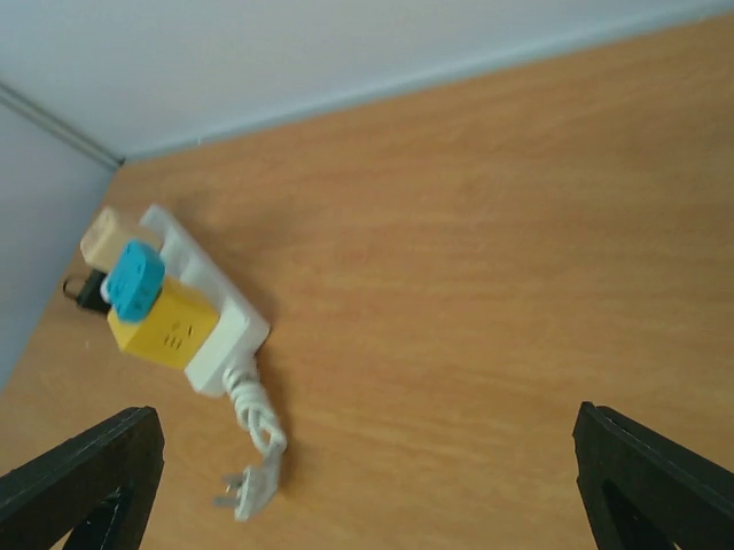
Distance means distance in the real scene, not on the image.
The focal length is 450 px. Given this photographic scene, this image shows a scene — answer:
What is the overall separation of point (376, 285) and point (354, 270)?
29mm

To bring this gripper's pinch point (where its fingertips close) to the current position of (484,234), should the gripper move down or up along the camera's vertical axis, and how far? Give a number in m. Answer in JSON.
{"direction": "up", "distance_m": 0.060}

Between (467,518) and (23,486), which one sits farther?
(467,518)

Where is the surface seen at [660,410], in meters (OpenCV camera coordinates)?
(0.147, 0.069, 0.221)

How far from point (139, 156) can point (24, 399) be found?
0.425m

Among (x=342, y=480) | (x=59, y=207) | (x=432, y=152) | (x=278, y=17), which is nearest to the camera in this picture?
(x=342, y=480)

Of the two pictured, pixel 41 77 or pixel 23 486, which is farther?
pixel 41 77

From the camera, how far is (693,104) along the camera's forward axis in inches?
10.90

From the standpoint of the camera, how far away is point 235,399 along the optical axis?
354 mm

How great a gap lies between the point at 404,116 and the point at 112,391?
435mm

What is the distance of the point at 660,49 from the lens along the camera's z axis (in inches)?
12.03

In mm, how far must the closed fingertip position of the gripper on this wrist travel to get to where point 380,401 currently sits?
223

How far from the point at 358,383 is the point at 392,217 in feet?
0.457

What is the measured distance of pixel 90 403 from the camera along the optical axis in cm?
51.9

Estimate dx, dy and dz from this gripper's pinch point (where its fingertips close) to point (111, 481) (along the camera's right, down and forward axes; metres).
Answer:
(-0.044, 0.003, -0.018)

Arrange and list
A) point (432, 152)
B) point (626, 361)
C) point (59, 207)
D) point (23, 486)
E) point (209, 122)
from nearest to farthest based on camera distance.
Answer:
point (23, 486), point (626, 361), point (432, 152), point (209, 122), point (59, 207)

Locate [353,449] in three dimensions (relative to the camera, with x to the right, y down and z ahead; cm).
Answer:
(-0.7, 12.1, 30.7)

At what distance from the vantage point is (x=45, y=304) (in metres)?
0.769

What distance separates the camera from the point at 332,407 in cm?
33.1

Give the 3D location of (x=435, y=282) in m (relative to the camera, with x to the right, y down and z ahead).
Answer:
(0.052, 0.008, 0.327)

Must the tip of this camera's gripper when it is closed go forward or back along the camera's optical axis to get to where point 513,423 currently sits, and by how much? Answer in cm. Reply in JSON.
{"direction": "forward", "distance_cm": 16.2}

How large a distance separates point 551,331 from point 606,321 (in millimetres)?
30

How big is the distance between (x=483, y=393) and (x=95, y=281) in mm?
514

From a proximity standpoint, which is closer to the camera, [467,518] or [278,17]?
[467,518]

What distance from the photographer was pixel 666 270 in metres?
0.246

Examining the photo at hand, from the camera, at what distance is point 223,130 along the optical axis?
63.4 centimetres

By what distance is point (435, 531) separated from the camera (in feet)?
0.840
